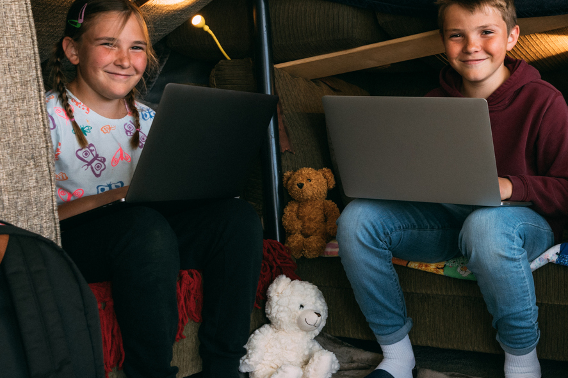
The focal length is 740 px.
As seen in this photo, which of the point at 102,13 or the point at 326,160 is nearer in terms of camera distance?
the point at 102,13

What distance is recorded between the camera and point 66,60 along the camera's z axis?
1.73 m

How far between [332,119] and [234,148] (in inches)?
7.6

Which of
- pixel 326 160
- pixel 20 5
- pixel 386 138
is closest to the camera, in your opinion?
pixel 20 5

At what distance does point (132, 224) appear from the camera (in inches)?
50.4

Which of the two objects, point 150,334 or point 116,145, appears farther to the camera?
point 116,145

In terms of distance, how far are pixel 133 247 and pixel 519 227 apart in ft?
2.20

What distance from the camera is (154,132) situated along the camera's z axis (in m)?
1.25

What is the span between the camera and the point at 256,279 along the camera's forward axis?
140 cm

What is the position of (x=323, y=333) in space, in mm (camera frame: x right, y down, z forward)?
(93, 328, 1674)

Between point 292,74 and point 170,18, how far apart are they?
0.32m

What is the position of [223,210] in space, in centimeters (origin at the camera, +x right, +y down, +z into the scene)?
(-11, 4, 142)

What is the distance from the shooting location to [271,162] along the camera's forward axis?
1.72m

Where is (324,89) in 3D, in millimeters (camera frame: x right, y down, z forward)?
(108, -247, 1854)

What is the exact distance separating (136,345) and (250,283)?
0.23 metres

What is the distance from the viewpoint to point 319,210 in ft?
5.36

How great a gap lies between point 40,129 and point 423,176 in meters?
0.64

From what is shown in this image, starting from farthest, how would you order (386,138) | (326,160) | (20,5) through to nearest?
(326,160) > (386,138) > (20,5)

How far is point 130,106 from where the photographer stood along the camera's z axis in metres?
1.56

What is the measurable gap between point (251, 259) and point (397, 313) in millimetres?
316

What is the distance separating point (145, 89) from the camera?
169 cm

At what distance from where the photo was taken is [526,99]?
1.44m
